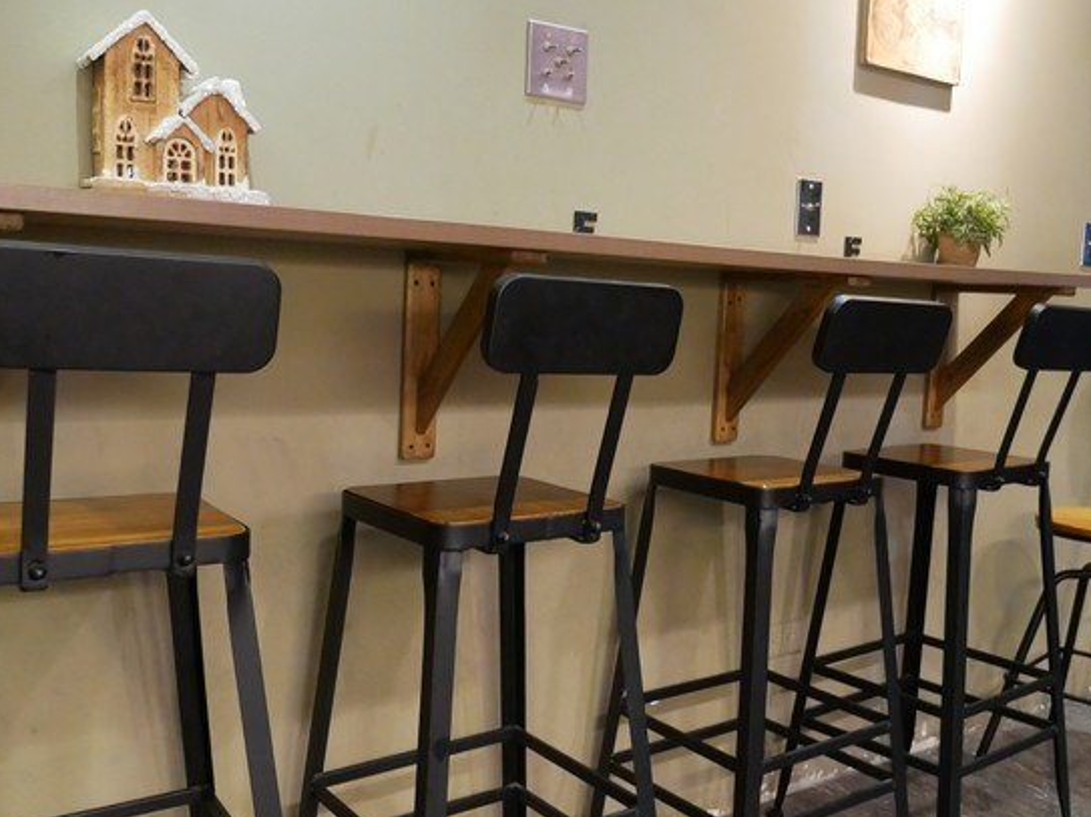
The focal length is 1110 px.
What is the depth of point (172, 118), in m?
1.36
